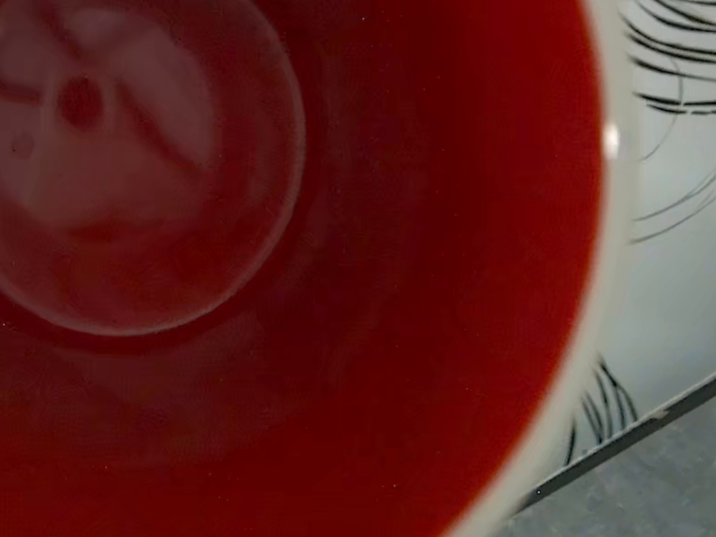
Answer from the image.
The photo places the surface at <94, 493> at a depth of 0.083 m.
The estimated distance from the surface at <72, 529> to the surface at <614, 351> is 0.639 m.
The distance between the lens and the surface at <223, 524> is 0.081 m.
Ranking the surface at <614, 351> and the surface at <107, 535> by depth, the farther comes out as the surface at <614, 351>.
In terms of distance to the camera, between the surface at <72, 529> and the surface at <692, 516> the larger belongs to the surface at <692, 516>.
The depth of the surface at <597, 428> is 0.690 m.
